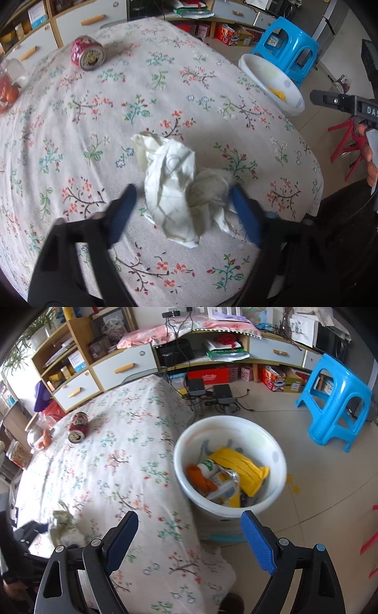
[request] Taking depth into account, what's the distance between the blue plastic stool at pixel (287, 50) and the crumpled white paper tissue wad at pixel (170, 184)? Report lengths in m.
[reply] 1.015 metres.
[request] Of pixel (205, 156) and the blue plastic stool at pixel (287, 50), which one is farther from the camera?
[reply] The blue plastic stool at pixel (287, 50).
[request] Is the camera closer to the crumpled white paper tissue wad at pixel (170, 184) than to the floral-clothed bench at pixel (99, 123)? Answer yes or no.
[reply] Yes.
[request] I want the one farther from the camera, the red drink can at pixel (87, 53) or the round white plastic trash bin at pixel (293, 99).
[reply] The round white plastic trash bin.
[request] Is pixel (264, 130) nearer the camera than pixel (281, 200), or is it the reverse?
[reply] Pixel (281, 200).
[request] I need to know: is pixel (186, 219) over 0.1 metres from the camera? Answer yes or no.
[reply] No.
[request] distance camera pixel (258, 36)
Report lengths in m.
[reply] 0.965 metres.
